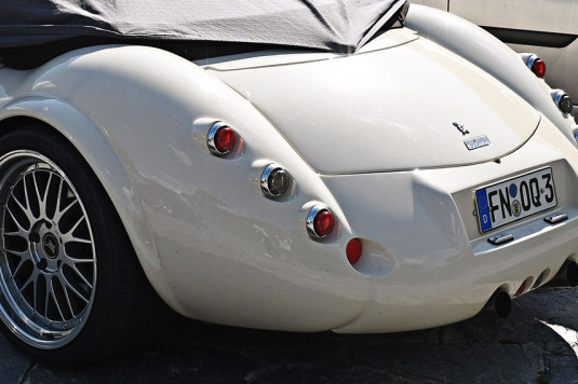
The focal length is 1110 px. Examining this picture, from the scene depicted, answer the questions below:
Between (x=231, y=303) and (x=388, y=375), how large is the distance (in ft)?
2.14

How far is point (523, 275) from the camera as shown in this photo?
134 inches

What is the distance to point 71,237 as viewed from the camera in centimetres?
337

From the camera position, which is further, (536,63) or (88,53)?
(536,63)

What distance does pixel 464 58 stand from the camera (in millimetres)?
4242

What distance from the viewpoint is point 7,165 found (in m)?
3.44

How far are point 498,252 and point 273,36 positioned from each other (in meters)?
1.04

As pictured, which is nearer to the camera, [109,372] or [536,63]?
[109,372]

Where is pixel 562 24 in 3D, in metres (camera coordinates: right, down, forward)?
(1.33, -0.83, 5.55)

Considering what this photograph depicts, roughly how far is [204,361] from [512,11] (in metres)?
2.90

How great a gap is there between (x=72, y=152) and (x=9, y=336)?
0.70 metres

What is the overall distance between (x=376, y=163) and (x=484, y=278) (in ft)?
1.46

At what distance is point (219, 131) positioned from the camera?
3088mm

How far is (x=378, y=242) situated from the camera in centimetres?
312

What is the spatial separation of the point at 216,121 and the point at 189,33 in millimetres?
548

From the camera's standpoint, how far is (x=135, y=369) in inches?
139

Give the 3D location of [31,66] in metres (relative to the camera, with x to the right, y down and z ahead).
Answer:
(-0.83, -0.41, 3.52)

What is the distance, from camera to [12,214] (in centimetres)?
353

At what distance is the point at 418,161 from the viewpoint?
3336 millimetres

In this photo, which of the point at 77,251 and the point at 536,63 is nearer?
the point at 77,251

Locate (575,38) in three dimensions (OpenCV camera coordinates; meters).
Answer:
(1.38, -0.75, 5.51)
